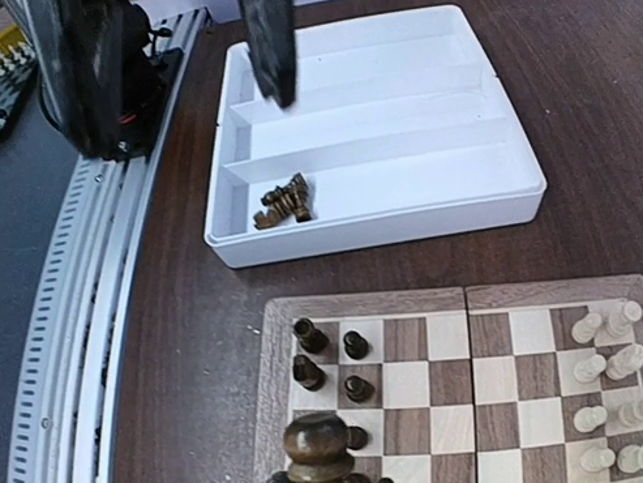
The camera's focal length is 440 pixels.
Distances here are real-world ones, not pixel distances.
Between pixel <535, 202> and pixel <399, 341>, the distance is 150 mm.
The vector from pixel <166, 171> to pixel <282, 3> has a length of 418 mm.
Between pixel <317, 101> and pixel <543, 269>, the one more in the foreground is pixel <543, 269>.
Measured from the camera, pixel <282, 3> is 67 mm away.
Of pixel <535, 202> and pixel <166, 171>, the camera is closer to pixel <535, 202>.
The camera sees pixel <399, 341> at a depth of 286 mm.
The depth of pixel <631, 94> is 382 mm.
